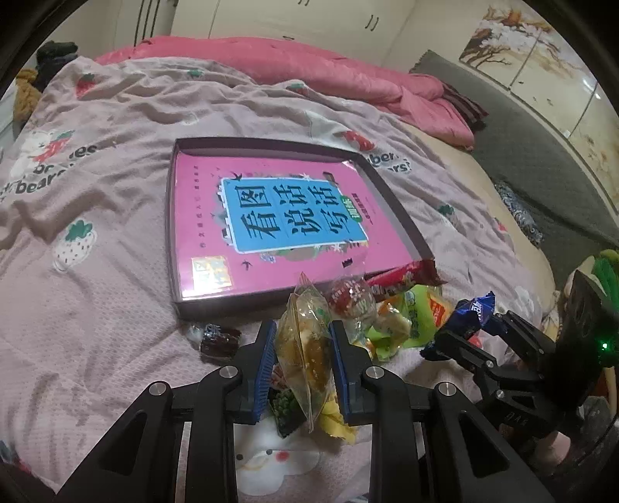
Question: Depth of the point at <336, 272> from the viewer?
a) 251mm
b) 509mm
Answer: a

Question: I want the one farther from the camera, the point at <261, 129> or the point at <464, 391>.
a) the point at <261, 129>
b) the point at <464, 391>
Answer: a

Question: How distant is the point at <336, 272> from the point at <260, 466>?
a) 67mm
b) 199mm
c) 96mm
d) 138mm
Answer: b

